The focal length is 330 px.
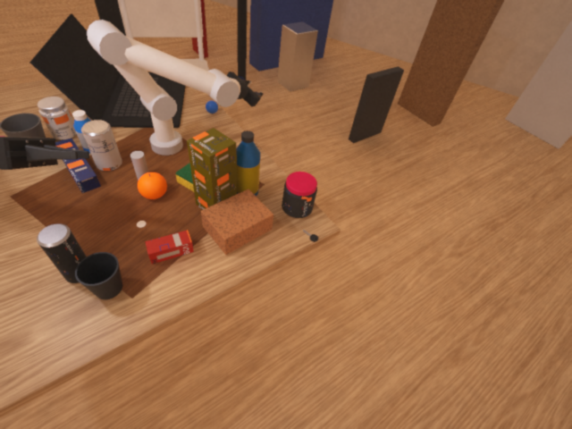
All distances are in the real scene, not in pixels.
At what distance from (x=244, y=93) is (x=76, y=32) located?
0.631 m

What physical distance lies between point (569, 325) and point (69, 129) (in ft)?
7.322

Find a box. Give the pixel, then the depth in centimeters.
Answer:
(79, 169), 83.8 centimeters

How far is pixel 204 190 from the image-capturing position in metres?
0.776

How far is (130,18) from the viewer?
1.787 meters

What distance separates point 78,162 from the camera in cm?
85.5

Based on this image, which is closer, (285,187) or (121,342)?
(121,342)

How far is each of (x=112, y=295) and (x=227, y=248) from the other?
245 millimetres

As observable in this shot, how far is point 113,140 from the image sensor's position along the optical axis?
33.90 inches

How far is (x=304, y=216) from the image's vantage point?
2.792 ft

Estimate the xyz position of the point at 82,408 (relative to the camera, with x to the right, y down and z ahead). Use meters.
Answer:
(-0.718, 0.687, 1.166)

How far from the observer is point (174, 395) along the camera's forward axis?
4.012 feet

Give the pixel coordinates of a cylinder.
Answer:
(139, 164)

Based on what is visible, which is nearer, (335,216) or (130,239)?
(130,239)

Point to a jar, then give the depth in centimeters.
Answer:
[57,117], 91.2 centimeters

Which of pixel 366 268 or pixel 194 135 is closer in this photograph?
pixel 194 135

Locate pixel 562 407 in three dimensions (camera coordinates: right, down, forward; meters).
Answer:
(1.120, 0.780, 1.336)

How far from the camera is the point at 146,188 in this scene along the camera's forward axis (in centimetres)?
80.3

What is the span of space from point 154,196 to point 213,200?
0.538 ft

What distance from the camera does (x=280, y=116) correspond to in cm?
255.2
